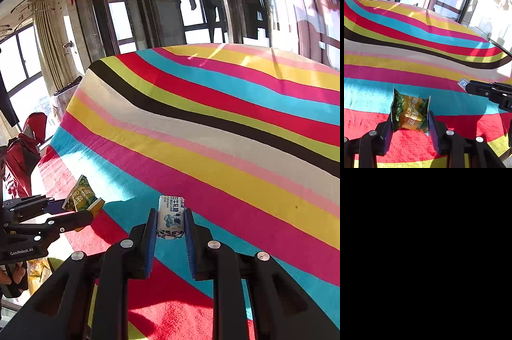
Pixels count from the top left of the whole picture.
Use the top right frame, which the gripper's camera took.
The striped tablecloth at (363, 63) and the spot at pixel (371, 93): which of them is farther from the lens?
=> the striped tablecloth at (363, 63)
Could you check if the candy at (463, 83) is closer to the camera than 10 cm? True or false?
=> false
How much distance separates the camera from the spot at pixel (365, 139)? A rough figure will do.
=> approximately 6 cm
